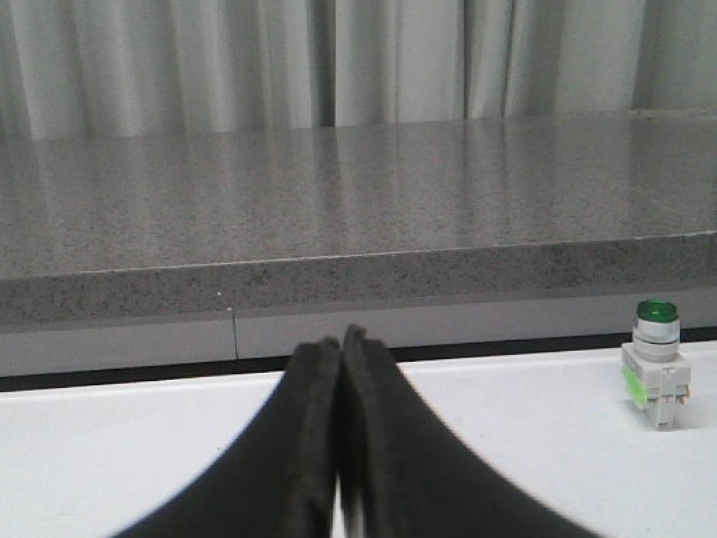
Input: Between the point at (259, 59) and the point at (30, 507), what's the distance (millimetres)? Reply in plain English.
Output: Approximately 837 millimeters.
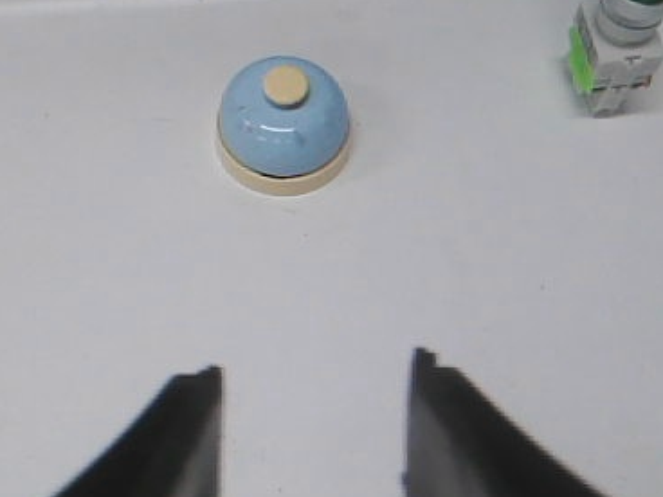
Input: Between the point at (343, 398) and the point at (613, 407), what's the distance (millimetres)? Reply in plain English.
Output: Approximately 110 millimeters.
